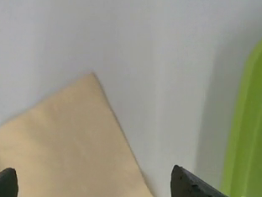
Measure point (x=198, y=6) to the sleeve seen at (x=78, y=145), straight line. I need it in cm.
22.6cm.
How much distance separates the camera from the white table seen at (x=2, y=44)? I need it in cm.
43.7cm.
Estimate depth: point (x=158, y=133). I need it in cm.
39.4cm.
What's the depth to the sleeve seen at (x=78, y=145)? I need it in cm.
39.9cm.
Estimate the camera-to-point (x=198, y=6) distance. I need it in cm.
42.5cm.
